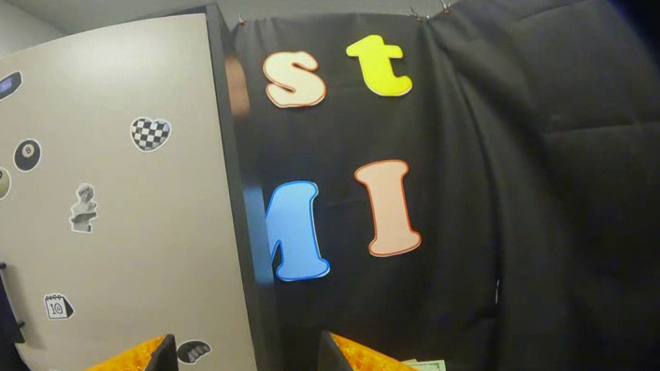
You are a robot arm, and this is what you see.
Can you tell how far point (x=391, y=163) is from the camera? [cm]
92.5 centimetres
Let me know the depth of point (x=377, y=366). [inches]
4.1 inches
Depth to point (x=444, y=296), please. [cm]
87.6 centimetres
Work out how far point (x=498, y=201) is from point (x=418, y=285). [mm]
389 millimetres
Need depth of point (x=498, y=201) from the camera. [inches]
32.0 inches
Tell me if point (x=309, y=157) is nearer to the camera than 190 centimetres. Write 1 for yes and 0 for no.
1
